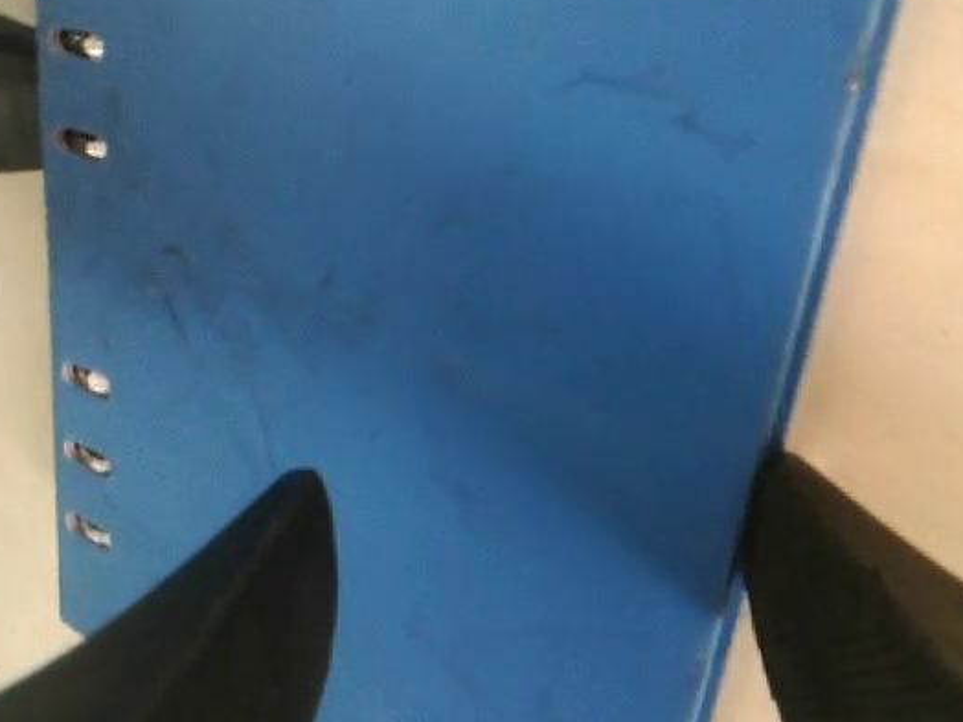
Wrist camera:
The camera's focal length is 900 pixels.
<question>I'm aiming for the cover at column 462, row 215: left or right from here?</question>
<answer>left</answer>
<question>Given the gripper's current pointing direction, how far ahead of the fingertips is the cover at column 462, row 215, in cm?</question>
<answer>1.8</answer>
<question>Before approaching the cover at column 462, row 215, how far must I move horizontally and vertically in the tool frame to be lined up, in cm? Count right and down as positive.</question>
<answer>[-1.1, -4.0]</answer>
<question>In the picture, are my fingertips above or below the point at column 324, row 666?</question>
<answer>above</answer>
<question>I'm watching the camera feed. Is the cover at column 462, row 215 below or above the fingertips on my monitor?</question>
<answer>above</answer>
